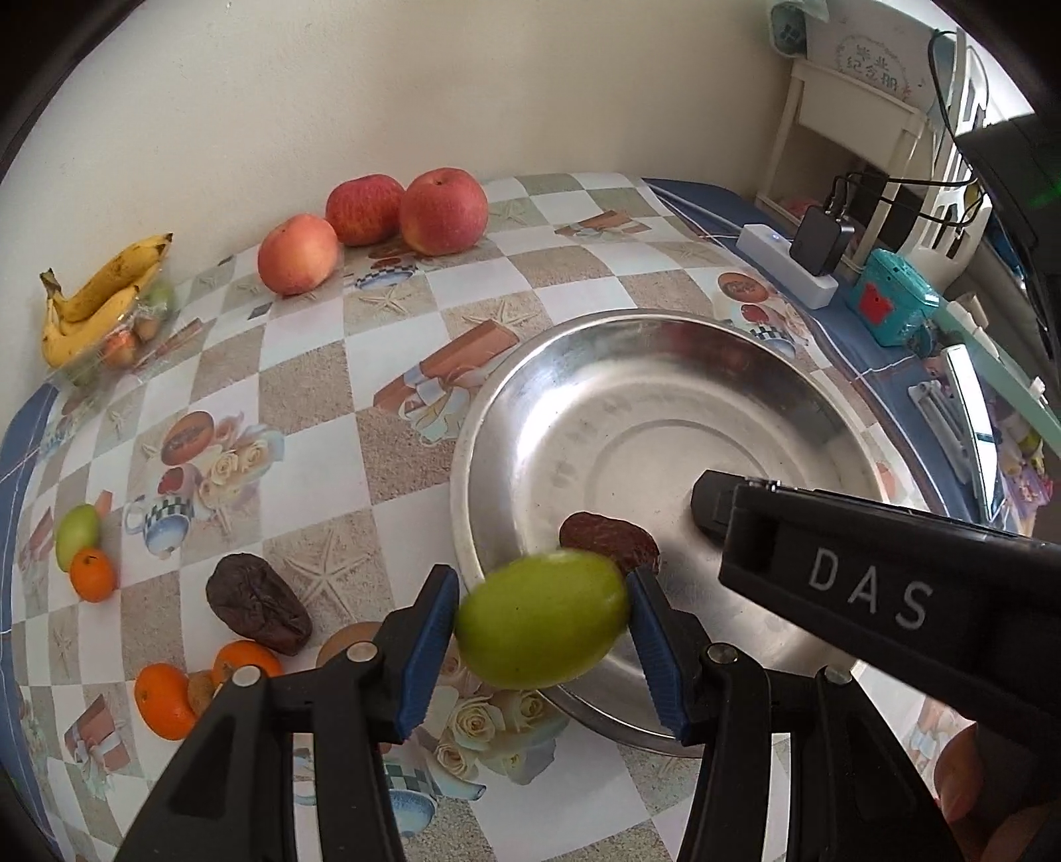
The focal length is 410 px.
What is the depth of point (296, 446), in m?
0.199
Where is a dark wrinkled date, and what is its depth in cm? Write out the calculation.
Location: (617, 540)
Edge pixels: (564, 520), (658, 562)
Span in the image = sqrt((658 - 564)**2 + (562 - 520)**2) = 103 px
True span ~ 4.2 cm
Depth = focal length * true span / span in the image = 410 * 4.2 / 103 = 16.7 cm
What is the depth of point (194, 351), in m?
0.237
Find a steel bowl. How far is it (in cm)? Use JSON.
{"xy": [613, 408], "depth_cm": 22.1}
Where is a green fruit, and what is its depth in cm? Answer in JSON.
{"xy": [543, 618], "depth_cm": 9.3}
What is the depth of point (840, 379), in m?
0.251
